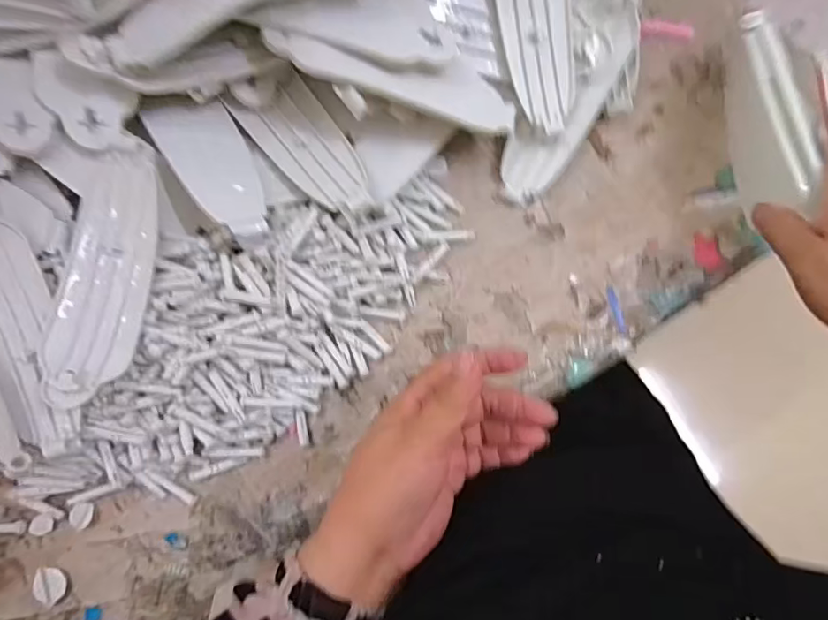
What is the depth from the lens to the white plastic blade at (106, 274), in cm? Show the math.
Edges: (138, 139), (69, 410)
Real size across the line of sight ~ 17.0 cm
Size in the image = sqrt((138 - 69)**2 + (410 - 139)**2) = 280 px
Focal length ~ 520 px
Distance = focal length * real size / size in the image = 520 * 17.0 / 280 = 31.6 cm
